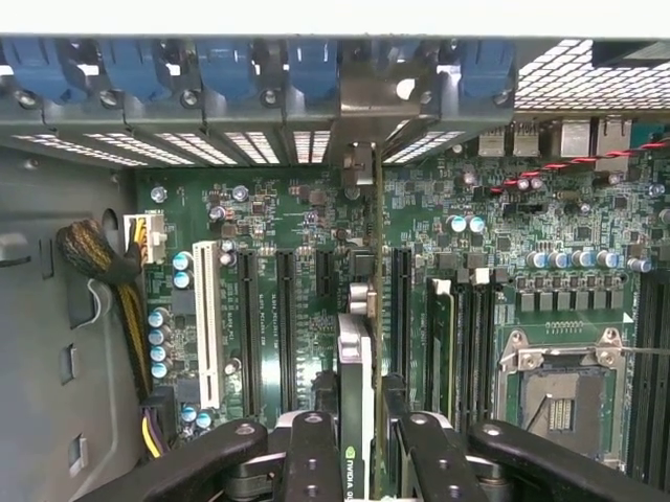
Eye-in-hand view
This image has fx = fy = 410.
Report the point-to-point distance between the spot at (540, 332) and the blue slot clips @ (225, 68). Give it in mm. ~217 mm.
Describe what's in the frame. A top-down view into an open computer case, with a dark gripper reaching in around an upright card plugged into a green circuit board.
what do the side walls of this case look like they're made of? They look like grey sheet metal.
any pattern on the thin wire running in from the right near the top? Yes, it's a twisted red and dark wire, so it looks striped along its length.
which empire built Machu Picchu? The Inca Empire
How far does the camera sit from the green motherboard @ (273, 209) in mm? ~217 mm.
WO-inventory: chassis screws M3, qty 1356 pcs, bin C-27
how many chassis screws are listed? 1356 pcs
